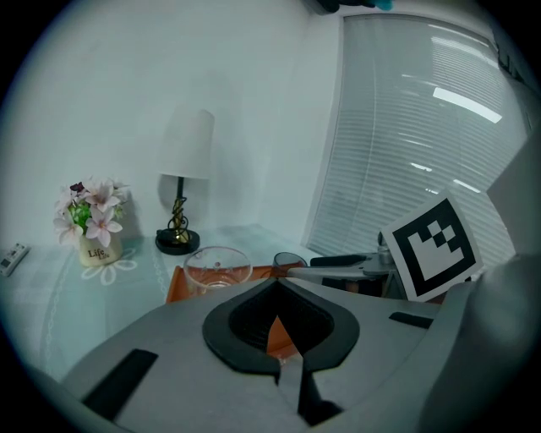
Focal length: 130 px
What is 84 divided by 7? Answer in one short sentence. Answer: 84 divided by 7 is 12.
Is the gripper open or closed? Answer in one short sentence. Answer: The gripper is open, with a gap between its fingers.
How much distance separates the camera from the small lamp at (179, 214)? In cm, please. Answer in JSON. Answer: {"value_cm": 31}
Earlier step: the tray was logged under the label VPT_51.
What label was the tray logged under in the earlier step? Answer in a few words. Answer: VPT_51
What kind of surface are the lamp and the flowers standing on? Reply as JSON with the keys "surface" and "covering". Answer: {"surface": "table", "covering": "pale blue-green cloth"}
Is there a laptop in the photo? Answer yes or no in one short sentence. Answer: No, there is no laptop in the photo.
